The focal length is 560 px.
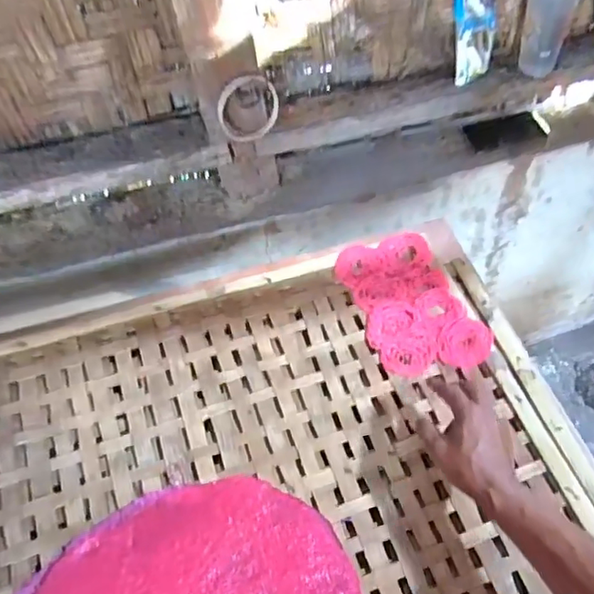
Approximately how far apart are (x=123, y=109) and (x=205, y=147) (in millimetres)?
123

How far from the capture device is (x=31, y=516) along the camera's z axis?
0.65 meters

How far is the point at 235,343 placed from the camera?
76.3 cm

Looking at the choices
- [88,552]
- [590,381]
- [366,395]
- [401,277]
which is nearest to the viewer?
[88,552]

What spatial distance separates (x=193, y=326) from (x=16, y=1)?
0.41 m

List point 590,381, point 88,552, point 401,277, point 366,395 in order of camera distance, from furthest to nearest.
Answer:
point 590,381, point 401,277, point 366,395, point 88,552

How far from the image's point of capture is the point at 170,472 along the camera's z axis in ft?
2.18

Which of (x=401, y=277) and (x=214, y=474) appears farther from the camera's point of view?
(x=401, y=277)

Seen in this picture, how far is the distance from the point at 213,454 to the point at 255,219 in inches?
15.62

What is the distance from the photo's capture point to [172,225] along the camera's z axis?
0.90 m

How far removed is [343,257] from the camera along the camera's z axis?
827mm

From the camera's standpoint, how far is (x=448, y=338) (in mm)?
731

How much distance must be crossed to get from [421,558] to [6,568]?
44.6 centimetres

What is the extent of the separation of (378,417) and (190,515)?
0.807ft

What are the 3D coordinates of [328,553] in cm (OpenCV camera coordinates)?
(3.4, 27.7, 57.5)

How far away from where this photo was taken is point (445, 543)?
577mm

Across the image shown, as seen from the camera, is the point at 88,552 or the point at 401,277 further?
the point at 401,277

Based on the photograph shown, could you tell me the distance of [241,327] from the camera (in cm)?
77.9

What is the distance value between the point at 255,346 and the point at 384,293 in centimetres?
19.4

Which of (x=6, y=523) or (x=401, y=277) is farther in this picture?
(x=401, y=277)

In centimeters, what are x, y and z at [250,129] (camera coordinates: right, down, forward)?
(-5.9, -22.8, 82.0)

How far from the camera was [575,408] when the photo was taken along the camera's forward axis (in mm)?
1408

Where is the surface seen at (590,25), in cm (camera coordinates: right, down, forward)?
(50.3, -45.8, 94.0)
